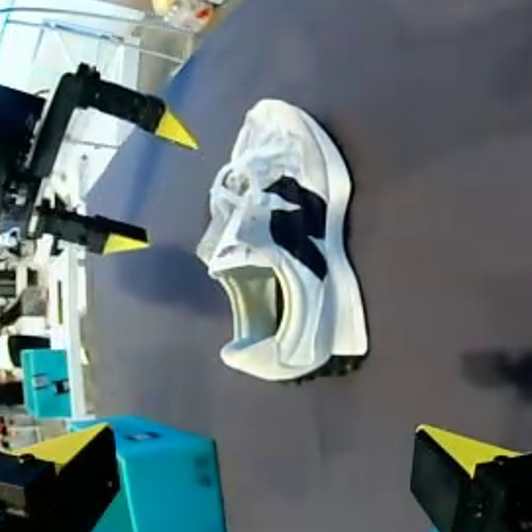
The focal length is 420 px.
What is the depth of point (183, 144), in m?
0.28
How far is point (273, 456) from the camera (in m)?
0.46
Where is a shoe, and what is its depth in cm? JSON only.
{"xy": [271, 246], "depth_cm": 33.8}
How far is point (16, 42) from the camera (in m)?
2.63
